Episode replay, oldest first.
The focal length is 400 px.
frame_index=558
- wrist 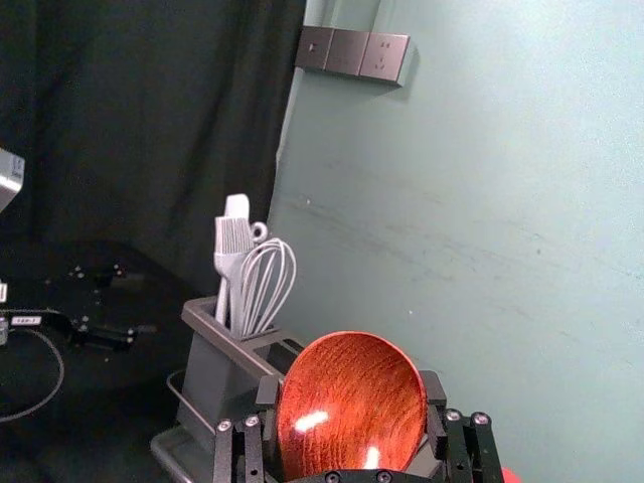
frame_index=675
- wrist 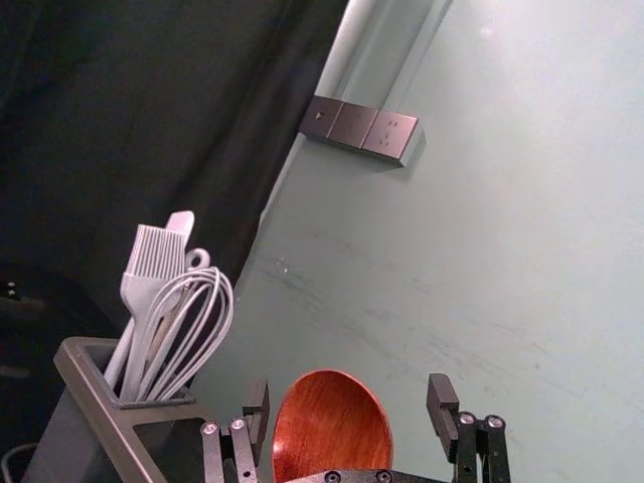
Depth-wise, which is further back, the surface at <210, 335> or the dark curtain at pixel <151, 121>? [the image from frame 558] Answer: The dark curtain at pixel <151, 121>
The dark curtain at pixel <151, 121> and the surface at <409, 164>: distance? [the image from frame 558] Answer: Approximately 53.8 cm
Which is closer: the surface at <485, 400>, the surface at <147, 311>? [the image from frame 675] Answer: The surface at <147, 311>
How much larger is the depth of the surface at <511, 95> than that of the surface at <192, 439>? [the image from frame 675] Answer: Approximately 48.9 cm
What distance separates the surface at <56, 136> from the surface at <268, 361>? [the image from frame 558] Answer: Approximately 67.5 cm
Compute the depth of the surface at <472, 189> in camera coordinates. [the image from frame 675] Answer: Approximately 70.2 cm
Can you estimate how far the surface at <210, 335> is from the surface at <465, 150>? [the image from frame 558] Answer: Approximately 61.7 cm
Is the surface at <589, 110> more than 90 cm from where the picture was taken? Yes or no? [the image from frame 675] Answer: No
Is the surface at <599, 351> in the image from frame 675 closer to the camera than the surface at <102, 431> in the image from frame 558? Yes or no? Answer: No
